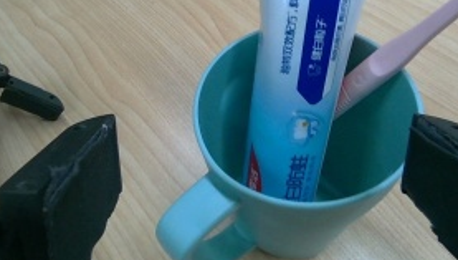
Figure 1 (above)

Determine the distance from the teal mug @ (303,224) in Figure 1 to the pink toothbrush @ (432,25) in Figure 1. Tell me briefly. Close to 85 mm.
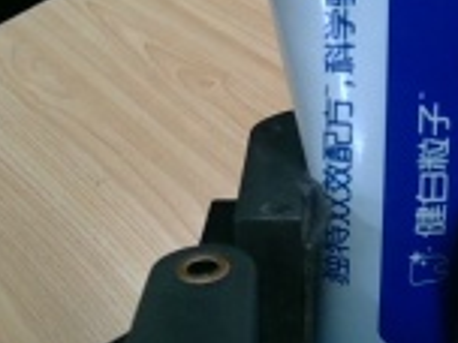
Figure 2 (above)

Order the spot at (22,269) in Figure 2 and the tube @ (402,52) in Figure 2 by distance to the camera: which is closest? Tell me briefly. The tube @ (402,52) in Figure 2 is the nearer one.
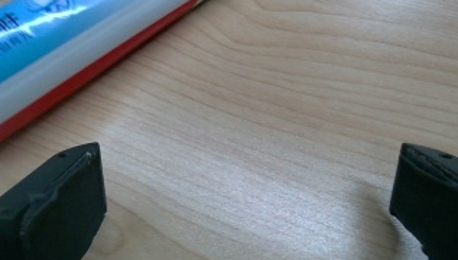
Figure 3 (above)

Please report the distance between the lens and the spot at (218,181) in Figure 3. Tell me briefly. It's about 112 mm away.
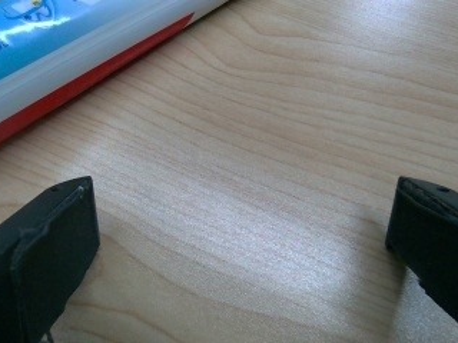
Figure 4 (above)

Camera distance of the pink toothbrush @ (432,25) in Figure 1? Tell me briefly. Roughly 125 mm from the viewpoint.
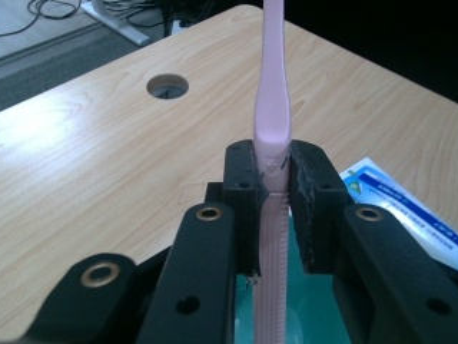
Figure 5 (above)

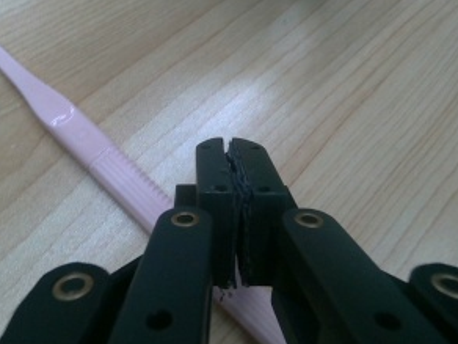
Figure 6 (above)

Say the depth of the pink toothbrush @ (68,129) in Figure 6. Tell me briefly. I'd say 117 mm.
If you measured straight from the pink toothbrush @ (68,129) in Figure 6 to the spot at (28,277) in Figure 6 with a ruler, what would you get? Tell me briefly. Roughly 51 mm in a straight line.
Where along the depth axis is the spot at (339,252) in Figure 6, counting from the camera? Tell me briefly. Somewhere near 66 mm.
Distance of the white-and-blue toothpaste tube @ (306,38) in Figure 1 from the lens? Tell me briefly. I'd say 126 mm.
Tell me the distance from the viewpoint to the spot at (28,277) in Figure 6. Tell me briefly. Around 100 mm.
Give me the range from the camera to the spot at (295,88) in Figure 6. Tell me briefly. Maybe 142 mm.
